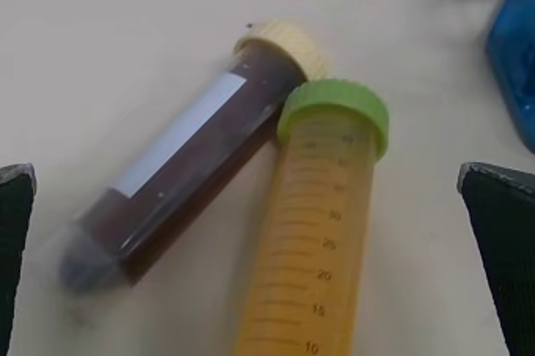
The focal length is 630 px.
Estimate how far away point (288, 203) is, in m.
0.174
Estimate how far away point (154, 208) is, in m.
0.179
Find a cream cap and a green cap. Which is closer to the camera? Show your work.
Cream cap: pixel (285, 43), depth ≈ 20.8 cm
Green cap: pixel (339, 103), depth ≈ 18.4 cm
Compare the depths: 18.4 < 20.8
Closer to the camera: green cap
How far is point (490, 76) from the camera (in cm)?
22.1
